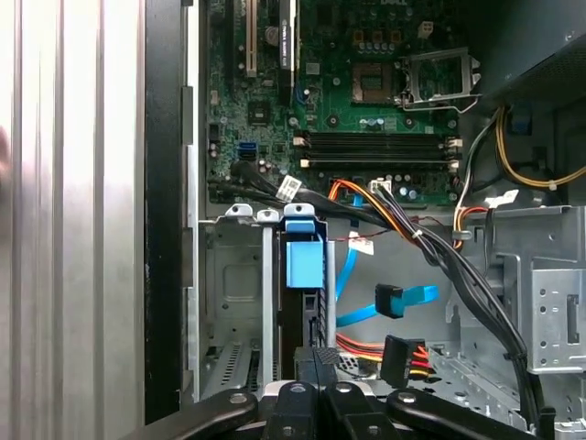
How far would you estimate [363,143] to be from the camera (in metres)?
0.345

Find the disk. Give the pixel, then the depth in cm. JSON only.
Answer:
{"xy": [310, 316], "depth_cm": 21.2}

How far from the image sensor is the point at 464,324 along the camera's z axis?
1.018 ft

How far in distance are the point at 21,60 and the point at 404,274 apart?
439mm

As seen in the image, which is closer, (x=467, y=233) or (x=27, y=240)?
(x=467, y=233)

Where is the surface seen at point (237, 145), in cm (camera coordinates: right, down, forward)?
(-5.1, -7.5, 34.5)

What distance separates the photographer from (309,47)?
13.82 inches

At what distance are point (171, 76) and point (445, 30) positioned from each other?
29.2 centimetres

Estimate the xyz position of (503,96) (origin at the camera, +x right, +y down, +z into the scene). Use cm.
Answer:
(18.9, -11.4, 32.1)

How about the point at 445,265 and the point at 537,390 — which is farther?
the point at 445,265

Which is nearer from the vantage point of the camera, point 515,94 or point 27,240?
point 515,94

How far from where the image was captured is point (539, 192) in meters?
0.358

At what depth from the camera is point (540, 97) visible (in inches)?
12.65

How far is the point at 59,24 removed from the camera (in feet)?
1.181

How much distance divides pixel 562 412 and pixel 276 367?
0.184m

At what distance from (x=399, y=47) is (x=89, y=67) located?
0.309 metres

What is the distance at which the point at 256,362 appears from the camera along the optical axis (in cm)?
29.5

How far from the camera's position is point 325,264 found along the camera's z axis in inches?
8.64
